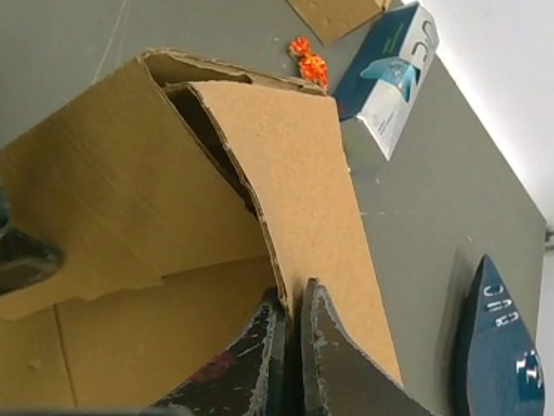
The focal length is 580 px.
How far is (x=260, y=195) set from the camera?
0.432 ft

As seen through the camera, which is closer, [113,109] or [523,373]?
[113,109]

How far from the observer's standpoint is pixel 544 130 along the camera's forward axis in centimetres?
70.5

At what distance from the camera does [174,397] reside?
0.08 m

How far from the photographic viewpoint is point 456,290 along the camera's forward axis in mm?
556

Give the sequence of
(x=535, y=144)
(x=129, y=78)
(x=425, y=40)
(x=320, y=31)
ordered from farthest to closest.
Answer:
(x=535, y=144), (x=425, y=40), (x=320, y=31), (x=129, y=78)

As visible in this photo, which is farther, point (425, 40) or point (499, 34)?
point (499, 34)

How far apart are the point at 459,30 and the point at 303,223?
22.77 inches

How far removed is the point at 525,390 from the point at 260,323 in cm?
52.7

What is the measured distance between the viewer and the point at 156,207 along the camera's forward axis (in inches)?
6.09

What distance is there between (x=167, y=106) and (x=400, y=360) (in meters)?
0.38

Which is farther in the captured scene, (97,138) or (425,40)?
(425,40)

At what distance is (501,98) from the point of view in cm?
69.4

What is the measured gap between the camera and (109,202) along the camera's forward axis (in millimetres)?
161

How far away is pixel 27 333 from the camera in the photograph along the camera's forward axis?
0.27m

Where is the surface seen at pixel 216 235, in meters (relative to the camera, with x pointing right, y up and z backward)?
(-0.016, -0.007, -0.154)

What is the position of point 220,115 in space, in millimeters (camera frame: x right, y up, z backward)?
(-12, 20, -130)

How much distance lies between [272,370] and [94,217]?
0.09 meters

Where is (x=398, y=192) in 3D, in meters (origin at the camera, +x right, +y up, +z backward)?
(0.111, 0.014, -0.524)

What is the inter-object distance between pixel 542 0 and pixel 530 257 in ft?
0.99

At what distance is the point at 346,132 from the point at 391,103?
5.0 cm

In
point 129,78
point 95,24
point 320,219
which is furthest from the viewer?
point 95,24

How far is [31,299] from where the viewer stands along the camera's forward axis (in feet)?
0.78
